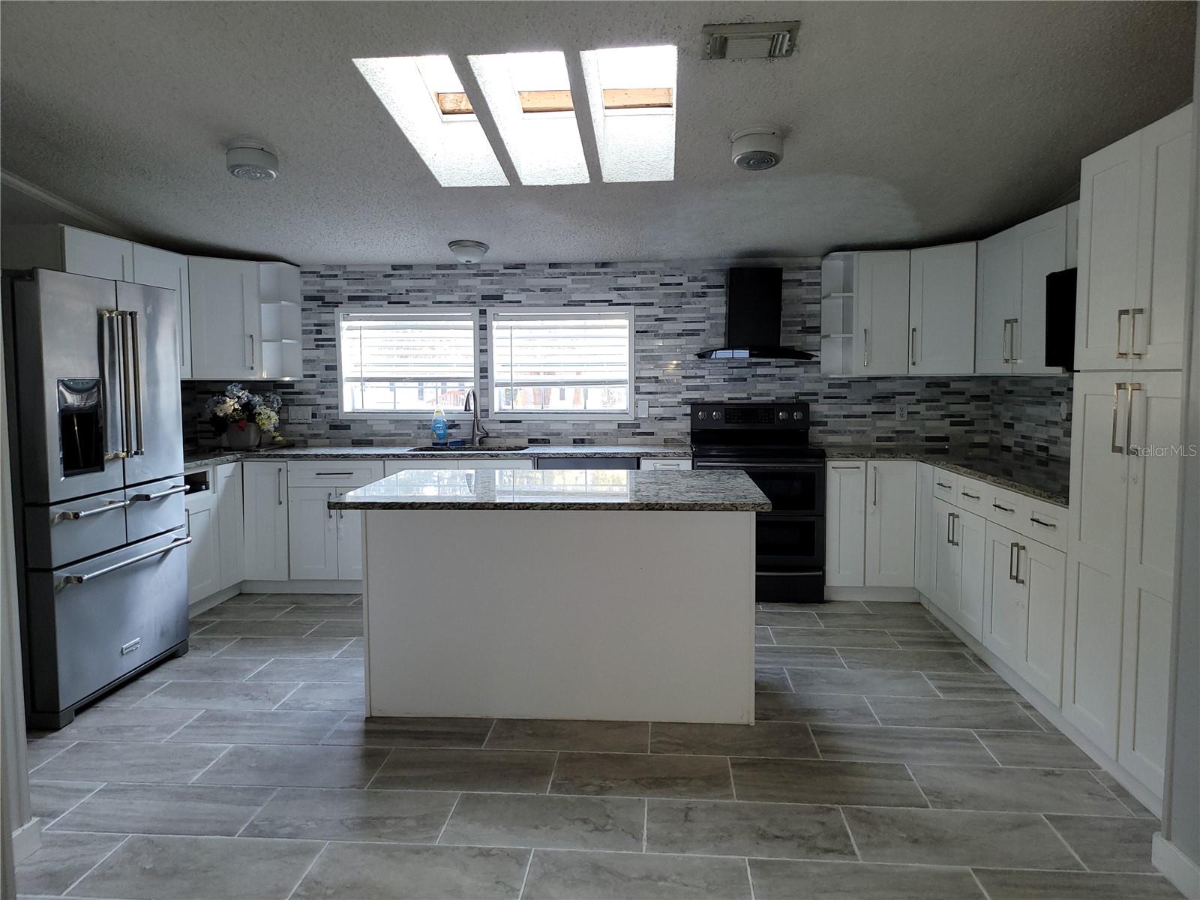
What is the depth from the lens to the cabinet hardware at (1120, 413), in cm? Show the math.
Opposite edges: (1123, 381), (1119, 454)
Physical span across the view ≈ 23.3 cm
Span in pixels = sqrt((1123 - 1119)^2 + (454 - 381)^2) = 73 px
Focal length ≈ 900 px
Depth = focal length * physical span / span in pixels = 900 * 23.3 / 73 = 287.3 cm
